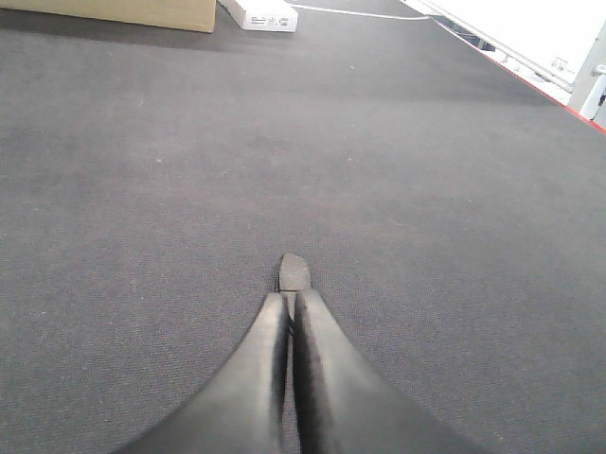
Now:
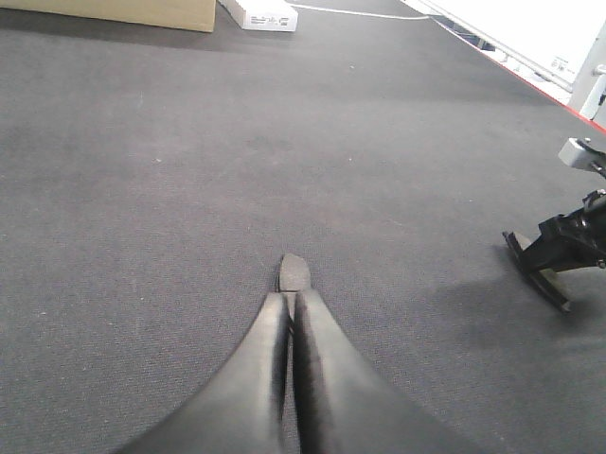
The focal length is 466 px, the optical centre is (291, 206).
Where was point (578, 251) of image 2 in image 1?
moved
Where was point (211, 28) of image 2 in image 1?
[211, 29]
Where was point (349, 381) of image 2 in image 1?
on the gripper
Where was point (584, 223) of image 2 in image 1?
moved
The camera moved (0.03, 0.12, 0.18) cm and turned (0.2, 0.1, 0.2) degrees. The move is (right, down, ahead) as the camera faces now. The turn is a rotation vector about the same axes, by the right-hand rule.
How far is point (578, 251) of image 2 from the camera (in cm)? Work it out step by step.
Match in image 1: it moved, so can't triangulate
Depth: about 45.0 cm
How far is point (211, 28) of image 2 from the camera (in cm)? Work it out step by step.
Match in image 1: (211, 29)
Lens distortion: small
With the camera's turn undone = (211, 29) rotated by (-0.2, -0.1, -0.2) degrees = (210, 31)
Disparity in y = 31 - 28 = 3 px, too small to triangulate
Depth: about 98.0 cm
